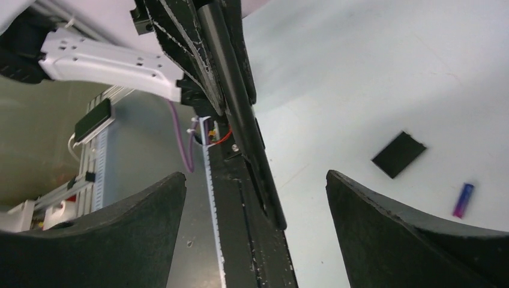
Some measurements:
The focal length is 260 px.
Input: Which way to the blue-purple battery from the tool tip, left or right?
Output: The blue-purple battery? right.
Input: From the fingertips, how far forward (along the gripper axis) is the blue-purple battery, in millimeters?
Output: Still 69 millimetres.
